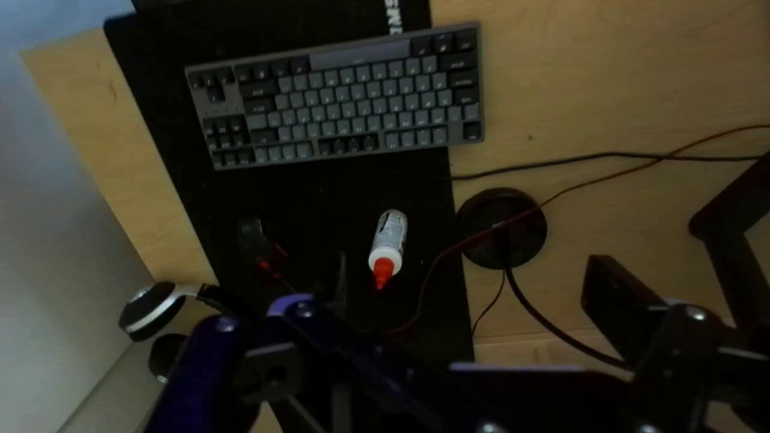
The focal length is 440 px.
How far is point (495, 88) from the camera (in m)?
0.529
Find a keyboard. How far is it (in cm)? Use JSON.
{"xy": [381, 95], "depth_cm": 52.9}
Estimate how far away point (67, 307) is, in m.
0.856
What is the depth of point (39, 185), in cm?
82.1
